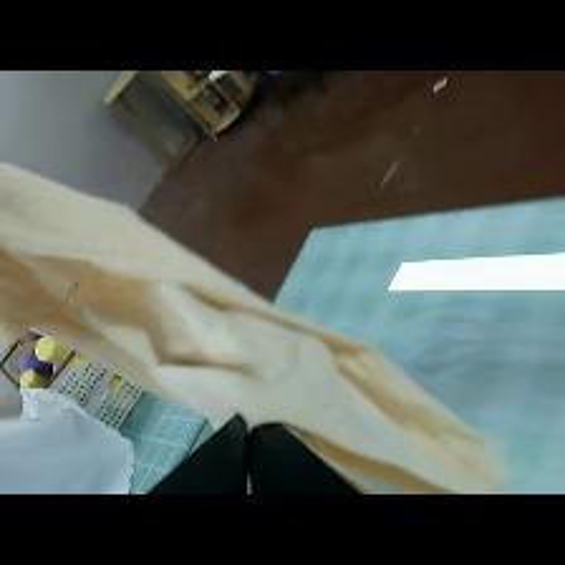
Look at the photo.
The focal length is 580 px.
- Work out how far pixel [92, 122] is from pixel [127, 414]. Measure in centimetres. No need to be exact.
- 329 cm
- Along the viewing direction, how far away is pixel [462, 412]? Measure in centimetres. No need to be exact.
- 62 cm
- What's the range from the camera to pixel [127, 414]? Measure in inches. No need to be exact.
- 44 in
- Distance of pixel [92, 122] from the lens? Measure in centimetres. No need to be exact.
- 393 cm
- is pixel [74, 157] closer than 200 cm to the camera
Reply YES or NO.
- NO
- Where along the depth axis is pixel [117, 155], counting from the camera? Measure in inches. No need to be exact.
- 161 in
